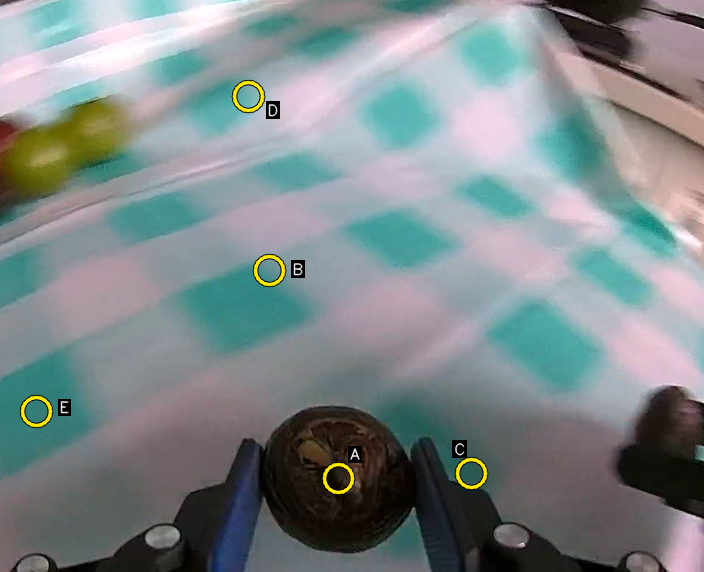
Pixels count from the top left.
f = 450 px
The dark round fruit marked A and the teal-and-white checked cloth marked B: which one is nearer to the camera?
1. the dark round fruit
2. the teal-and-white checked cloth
1.
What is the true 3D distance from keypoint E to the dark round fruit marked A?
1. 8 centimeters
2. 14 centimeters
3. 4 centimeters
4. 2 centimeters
2.
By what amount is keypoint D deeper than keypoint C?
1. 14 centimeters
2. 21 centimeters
2.
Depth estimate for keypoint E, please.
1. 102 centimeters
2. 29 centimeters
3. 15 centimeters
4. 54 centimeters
3.
